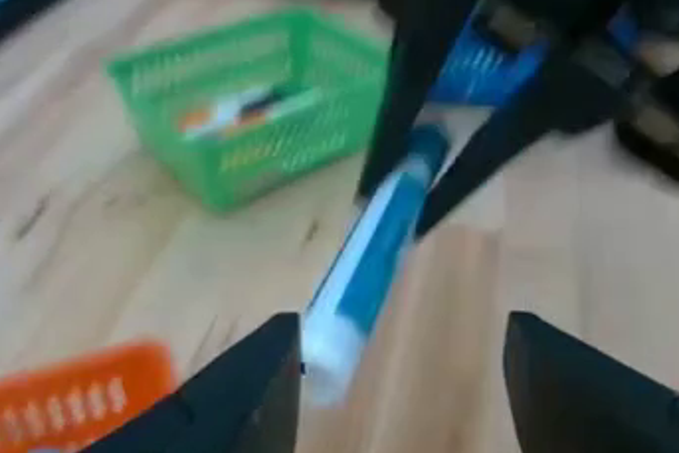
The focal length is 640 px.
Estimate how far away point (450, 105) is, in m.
0.463
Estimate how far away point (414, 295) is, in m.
0.327
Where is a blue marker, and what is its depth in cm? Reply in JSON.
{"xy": [337, 325], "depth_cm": 15.4}
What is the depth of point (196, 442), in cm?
6.4
